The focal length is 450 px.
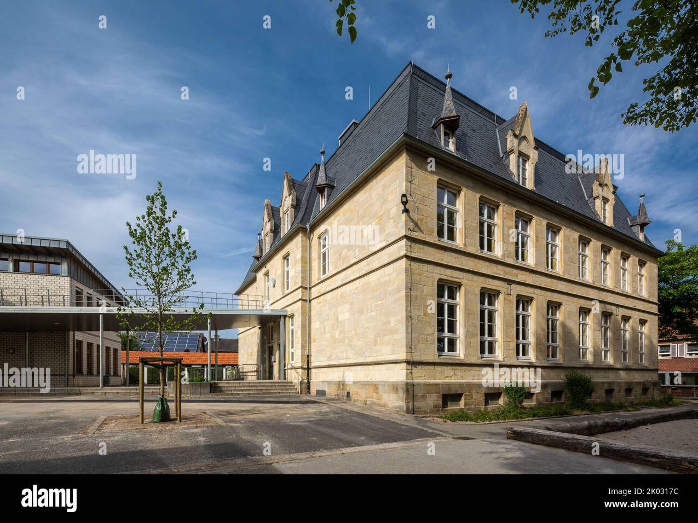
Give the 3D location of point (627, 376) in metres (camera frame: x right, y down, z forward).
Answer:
(14.61, 6.00, 23.44)

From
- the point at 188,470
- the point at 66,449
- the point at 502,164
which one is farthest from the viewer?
the point at 502,164

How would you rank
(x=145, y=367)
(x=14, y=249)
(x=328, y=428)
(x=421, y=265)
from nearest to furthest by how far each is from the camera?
(x=328, y=428) < (x=421, y=265) < (x=14, y=249) < (x=145, y=367)

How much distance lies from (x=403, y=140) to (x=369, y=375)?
26.7 ft

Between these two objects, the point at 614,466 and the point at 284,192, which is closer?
the point at 614,466

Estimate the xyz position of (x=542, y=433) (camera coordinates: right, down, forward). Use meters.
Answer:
(3.81, 3.38, 8.78)

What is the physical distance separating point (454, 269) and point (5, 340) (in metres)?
26.4

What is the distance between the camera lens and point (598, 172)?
24331 mm

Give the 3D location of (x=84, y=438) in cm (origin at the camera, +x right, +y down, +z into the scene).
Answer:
(-517, 346, 877)

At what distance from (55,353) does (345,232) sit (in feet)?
67.3

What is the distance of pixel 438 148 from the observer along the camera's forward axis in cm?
1522

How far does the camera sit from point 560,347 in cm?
1965

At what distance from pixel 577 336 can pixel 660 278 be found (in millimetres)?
16078

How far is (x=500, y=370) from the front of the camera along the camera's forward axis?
54.3 feet

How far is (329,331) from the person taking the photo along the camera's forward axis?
1974 cm

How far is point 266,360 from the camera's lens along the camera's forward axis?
2862cm

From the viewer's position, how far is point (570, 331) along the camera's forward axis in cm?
2017

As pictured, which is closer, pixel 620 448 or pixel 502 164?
pixel 620 448

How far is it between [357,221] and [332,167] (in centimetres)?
725

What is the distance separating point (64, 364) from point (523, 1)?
29.8 m

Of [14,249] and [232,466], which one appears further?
[14,249]

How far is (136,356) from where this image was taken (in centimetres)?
4358

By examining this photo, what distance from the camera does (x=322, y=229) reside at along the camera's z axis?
837 inches
